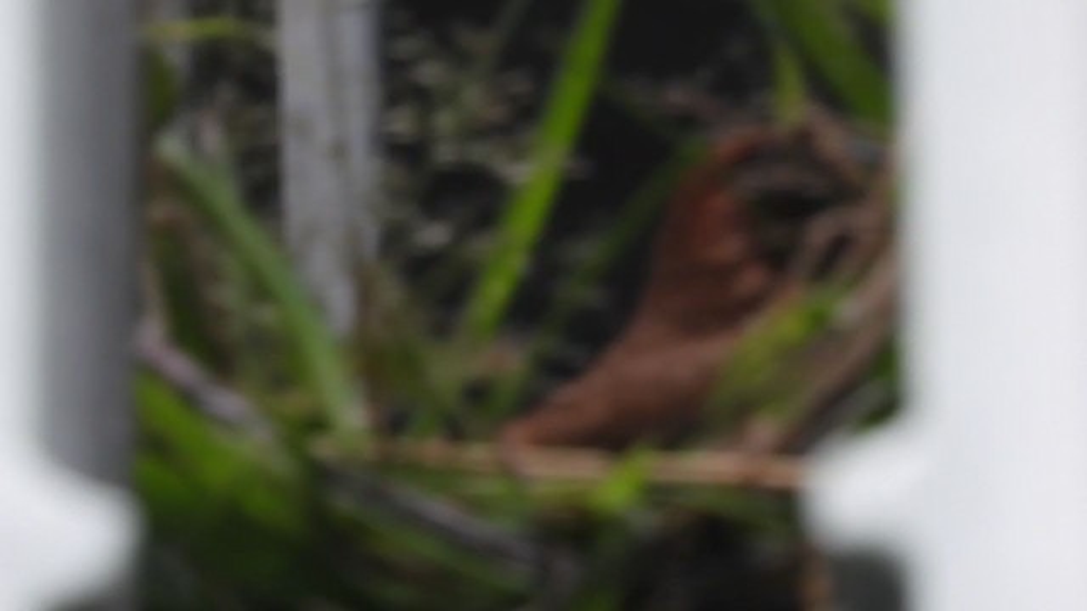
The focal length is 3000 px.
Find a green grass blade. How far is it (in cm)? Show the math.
Position in the image: (270, 279)
Endpoints: (172, 140), (359, 428)
Size in pixels = sqrt((359 - 172)^2 + (428 - 140)^2) = 343 px
Actual size: about 6.5 cm
Depth = focal length * actual size / size in pixels = 3000 * 6.5 / 343 = 56.9 cm
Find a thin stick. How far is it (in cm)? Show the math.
Position in the image: (598, 465)
Endpoints: (374, 455), (799, 476)
Size in pixels = sqrt((799 - 374)^2 + (476 - 455)^2) = 426 px
Actual size: about 8.0 cm
Depth = focal length * actual size / size in pixels = 3000 * 8.0 / 426 = 56.3 cm
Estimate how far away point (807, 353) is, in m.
0.568
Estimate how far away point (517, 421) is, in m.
0.566
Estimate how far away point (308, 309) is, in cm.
56.6
